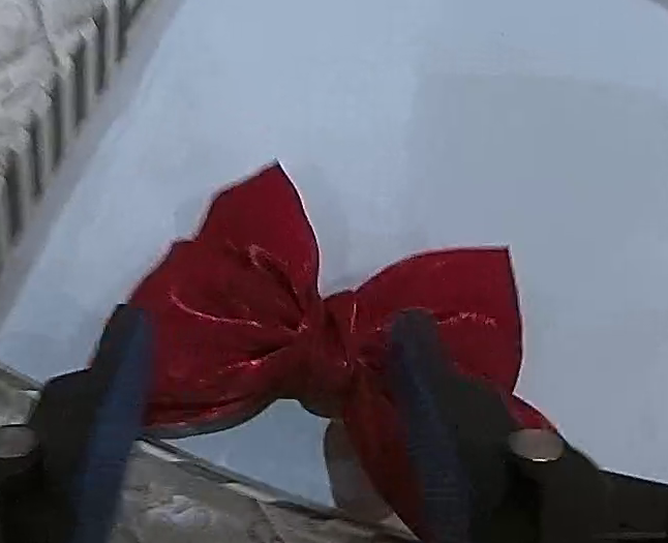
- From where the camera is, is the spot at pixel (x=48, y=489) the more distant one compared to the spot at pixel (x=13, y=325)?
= no
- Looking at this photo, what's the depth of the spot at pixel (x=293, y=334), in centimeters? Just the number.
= 14.2
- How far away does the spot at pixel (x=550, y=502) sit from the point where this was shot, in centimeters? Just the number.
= 7.3
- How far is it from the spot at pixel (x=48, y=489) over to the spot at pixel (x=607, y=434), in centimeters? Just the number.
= 15.0
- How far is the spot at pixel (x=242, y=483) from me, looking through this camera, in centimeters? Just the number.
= 15.1
